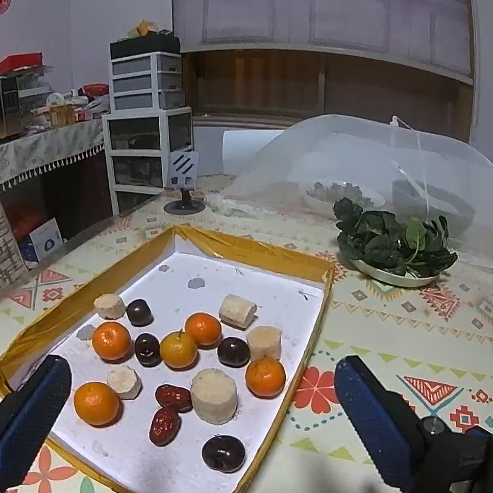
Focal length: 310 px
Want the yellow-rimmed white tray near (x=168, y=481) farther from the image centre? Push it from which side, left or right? Right
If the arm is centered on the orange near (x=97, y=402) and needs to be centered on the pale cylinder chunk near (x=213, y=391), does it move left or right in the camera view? Right
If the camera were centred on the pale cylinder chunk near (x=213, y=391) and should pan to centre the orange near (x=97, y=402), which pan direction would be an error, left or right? Right
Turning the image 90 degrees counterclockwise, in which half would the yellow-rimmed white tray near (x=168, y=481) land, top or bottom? Bottom
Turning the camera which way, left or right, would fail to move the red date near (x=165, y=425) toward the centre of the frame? Right
